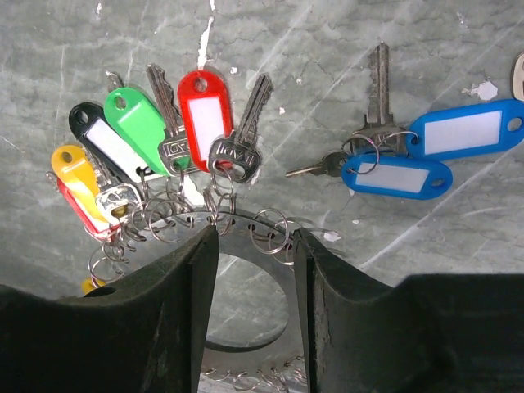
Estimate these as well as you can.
- what is distance of the yellow-tagged key @ (74, 169) to the camera
(Unit: inches)
= 6.8
- What's the distance from my viewpoint to the red-tagged key @ (202, 92)? (Unit: inches)
= 5.7
- width of the yellow-tagged key @ (74, 169)? (Unit: inches)
= 0.6
- Longest side of the yellow-tagged key @ (74, 169) — how long? (Unit: inches)
= 1.8
